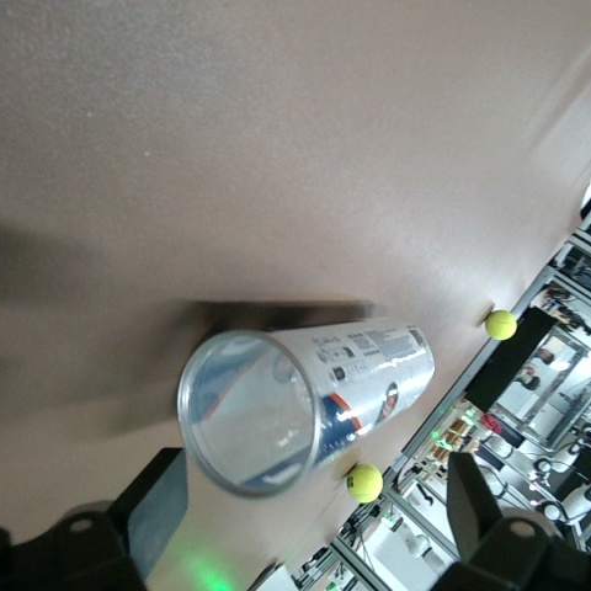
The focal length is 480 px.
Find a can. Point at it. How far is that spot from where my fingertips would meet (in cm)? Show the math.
Where the fingertips would meet: at (317, 481), depth ≈ 16.4 cm
Can: at (273, 403), depth ≈ 23.5 cm
Ahead = object depth - fingertip depth = 23.5 - 16.4 = 7.1 cm
Right of the fingertips ≈ -2.6 cm
Down from the fingertips ≈ -1.2 cm
Distance = √(ahead² + right² + down²) = √(7.1² + (-2.6)² + (-1.2)²) = 7.7 cm
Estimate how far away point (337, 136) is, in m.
0.209
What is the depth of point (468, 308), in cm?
77.8
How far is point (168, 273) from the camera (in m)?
0.179
